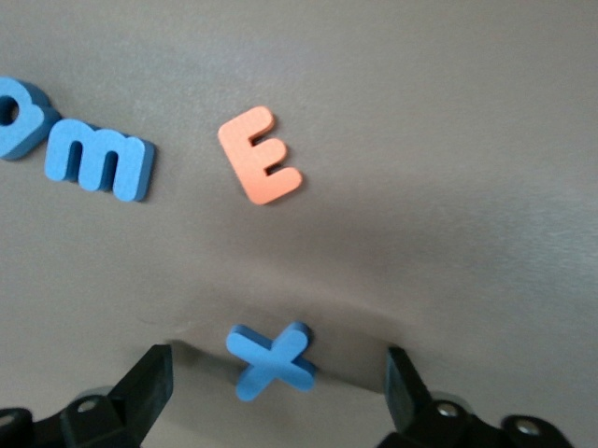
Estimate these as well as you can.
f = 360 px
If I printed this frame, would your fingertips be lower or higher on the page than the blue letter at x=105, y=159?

Lower

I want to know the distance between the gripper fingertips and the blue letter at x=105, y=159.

11.2 centimeters

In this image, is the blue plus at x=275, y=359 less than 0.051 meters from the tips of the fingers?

Yes

